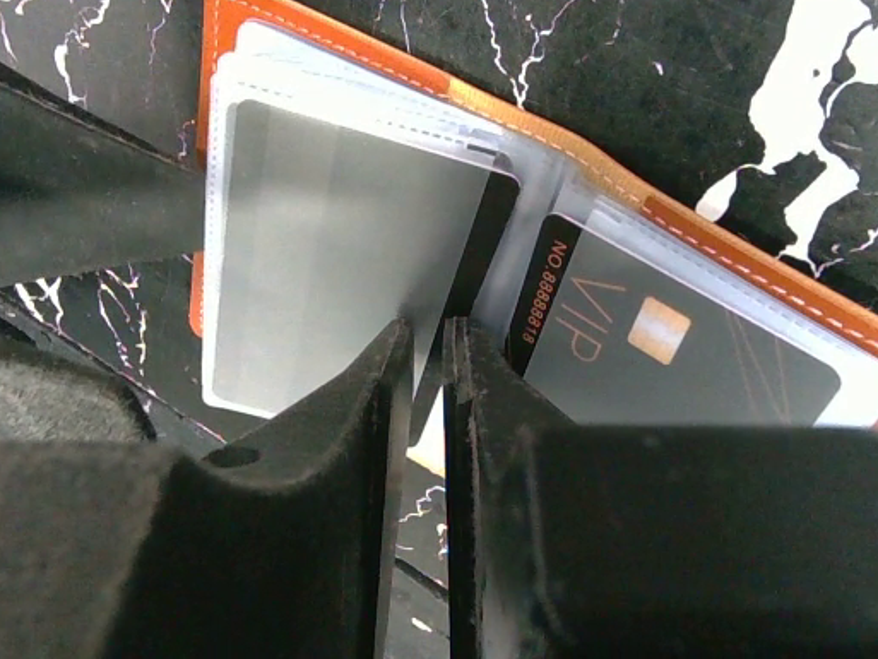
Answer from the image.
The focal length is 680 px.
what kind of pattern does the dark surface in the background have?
white marble-like veins
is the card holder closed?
no, it's open
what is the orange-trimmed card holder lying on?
a black marbled surface
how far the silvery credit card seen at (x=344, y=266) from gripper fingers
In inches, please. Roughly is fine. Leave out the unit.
1
